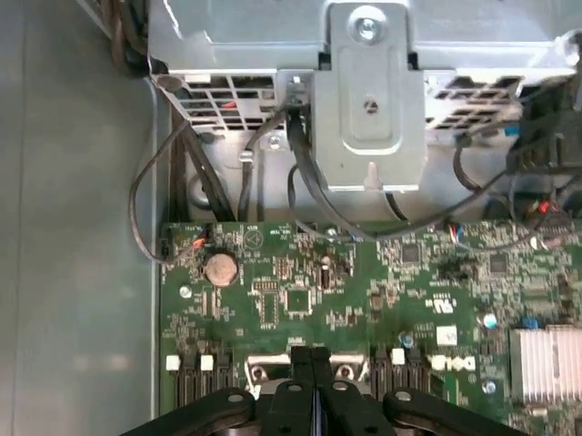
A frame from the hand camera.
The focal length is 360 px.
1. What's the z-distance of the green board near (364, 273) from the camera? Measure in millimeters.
about 234 millimeters
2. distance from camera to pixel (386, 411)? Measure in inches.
about 4.2 inches
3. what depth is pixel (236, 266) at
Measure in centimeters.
about 22.9 centimeters
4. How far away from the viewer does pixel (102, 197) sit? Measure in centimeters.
about 16.6 centimeters
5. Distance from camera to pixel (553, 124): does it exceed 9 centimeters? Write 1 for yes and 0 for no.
1
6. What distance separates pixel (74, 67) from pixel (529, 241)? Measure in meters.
about 0.273 meters
